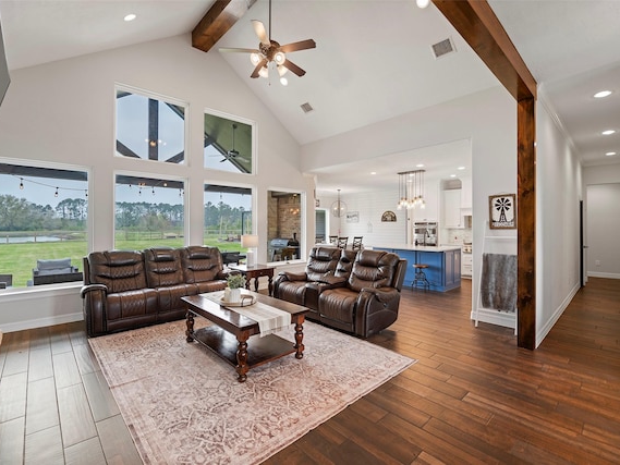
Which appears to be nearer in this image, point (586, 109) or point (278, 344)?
point (278, 344)

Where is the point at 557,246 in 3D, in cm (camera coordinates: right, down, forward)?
(362, 21, 443)

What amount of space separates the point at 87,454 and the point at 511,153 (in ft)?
17.1

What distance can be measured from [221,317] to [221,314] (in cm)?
11

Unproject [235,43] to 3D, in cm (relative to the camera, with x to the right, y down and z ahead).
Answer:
(-134, -345, 561)

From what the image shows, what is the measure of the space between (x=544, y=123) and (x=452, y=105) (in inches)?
50.9

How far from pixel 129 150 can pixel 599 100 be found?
6.79 metres

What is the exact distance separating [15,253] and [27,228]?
0.37m

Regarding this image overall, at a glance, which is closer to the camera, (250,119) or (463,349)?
(463,349)

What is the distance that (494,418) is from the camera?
218cm

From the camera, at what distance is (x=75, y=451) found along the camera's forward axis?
192 cm

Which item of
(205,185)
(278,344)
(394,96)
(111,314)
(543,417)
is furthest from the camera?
(205,185)

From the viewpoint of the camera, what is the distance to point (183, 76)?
564cm

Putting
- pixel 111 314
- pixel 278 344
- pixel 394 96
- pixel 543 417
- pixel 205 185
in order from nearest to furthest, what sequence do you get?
pixel 543 417 → pixel 278 344 → pixel 111 314 → pixel 394 96 → pixel 205 185

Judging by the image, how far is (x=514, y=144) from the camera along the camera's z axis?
4051mm

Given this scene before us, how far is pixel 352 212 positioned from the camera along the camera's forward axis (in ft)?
38.9

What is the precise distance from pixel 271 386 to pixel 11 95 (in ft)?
16.2

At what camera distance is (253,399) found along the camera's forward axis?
245 cm

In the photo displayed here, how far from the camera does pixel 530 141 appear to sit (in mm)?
3342

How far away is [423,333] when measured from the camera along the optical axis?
3.91 metres

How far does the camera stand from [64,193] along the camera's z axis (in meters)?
4.64

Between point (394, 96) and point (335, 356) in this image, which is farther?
point (394, 96)

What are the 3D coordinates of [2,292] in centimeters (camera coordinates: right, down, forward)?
(-401, 78, 409)
